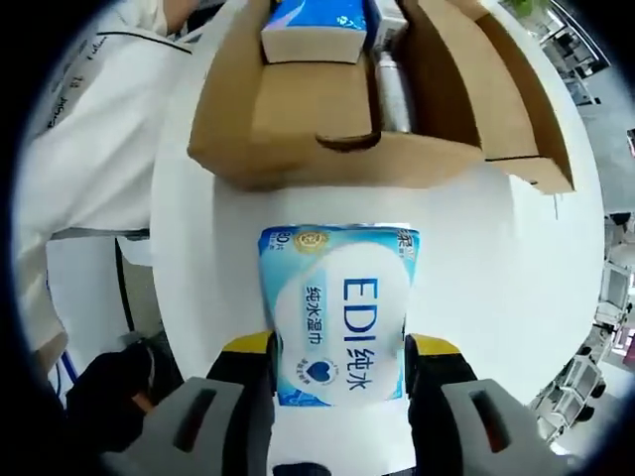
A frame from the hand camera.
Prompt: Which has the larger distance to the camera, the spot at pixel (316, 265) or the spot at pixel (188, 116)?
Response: spot at pixel (188, 116)

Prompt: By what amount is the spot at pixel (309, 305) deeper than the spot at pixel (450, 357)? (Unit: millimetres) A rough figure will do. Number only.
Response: 36

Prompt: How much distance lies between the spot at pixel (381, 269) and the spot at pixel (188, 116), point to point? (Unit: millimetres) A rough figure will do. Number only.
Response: 252

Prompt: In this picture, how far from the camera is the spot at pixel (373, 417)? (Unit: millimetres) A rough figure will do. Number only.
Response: 185

